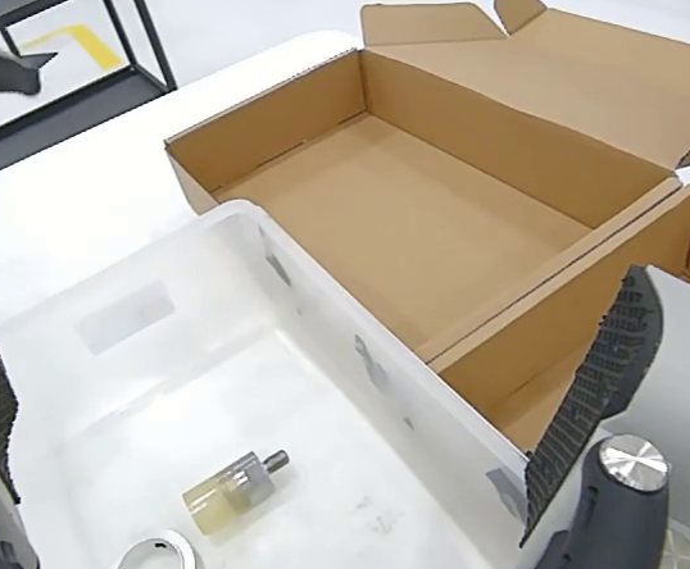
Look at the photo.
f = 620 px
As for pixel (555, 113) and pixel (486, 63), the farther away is pixel (486, 63).
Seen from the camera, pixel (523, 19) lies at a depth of 25.5 inches.
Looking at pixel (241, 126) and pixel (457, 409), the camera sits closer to pixel (457, 409).
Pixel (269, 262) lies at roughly 16.1 inches from the camera.
